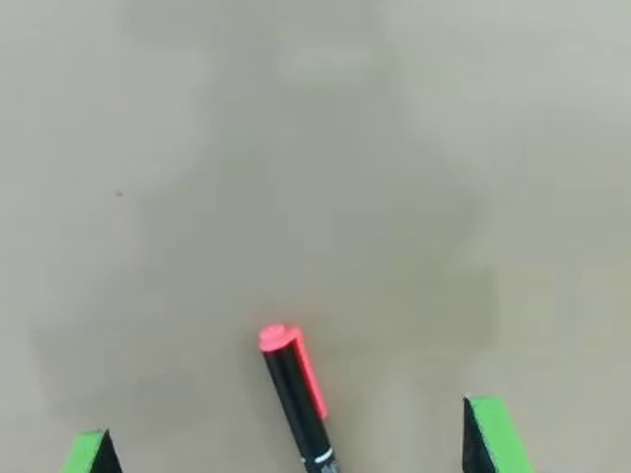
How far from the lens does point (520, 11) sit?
19.7 centimetres

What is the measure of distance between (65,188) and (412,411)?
0.142 meters

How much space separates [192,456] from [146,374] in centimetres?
3.5

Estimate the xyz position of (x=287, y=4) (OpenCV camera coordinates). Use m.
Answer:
(-0.008, -0.073, 0.190)

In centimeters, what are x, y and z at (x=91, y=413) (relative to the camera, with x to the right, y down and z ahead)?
(-7.8, 6.2, 20.6)

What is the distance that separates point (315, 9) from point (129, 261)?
0.330 ft

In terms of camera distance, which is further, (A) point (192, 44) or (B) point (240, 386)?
(B) point (240, 386)

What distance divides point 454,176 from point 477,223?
18mm

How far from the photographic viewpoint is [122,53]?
18.7 cm

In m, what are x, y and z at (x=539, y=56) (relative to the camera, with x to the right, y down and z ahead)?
(0.077, -0.061, 0.200)

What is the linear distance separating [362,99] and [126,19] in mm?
79

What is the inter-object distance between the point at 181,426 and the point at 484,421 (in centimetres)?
12.0

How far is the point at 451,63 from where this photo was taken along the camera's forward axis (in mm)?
198

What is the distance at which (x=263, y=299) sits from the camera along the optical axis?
8.07 inches

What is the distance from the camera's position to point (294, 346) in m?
0.199

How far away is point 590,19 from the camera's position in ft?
0.655

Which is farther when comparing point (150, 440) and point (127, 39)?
point (150, 440)

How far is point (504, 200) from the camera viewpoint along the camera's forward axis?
0.681ft

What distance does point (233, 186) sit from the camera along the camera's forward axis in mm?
198

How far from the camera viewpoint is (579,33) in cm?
20.0
